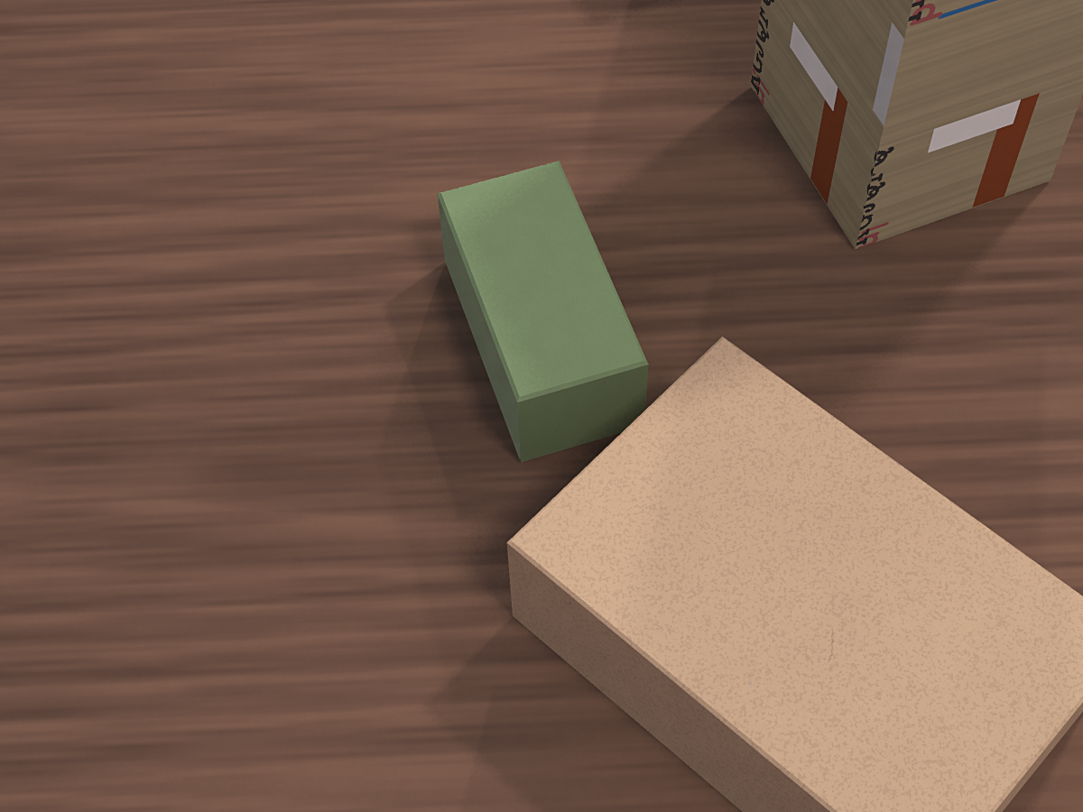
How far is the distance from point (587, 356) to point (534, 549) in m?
0.06

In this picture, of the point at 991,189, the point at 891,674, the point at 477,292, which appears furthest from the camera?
the point at 991,189

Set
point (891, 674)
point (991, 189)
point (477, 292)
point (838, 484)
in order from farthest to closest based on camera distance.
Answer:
point (991, 189)
point (477, 292)
point (838, 484)
point (891, 674)

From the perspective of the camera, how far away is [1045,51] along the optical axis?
17.61 inches

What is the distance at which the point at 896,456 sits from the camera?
1.495 feet

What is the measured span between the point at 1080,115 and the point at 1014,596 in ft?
0.65

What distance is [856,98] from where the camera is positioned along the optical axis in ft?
1.50

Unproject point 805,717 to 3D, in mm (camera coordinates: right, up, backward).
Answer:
(59, -69, -372)

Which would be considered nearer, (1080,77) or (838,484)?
(838,484)

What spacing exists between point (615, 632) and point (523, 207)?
0.13m

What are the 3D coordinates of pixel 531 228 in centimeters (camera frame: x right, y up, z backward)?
(-0.3, 4.9, -45.8)

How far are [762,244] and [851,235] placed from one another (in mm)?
26

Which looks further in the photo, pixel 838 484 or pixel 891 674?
pixel 838 484

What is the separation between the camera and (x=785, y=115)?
0.51 metres

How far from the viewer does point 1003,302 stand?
0.48m

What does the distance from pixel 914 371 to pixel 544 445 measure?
0.353 ft

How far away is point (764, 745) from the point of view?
0.37 meters

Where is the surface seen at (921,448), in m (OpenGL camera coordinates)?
(0.104, -0.012, -0.457)

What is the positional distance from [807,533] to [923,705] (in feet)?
0.16

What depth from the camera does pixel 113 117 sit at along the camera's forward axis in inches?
20.69

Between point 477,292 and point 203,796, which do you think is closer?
point 203,796

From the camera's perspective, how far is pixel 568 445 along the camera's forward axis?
0.46m

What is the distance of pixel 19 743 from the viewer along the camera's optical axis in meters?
0.42
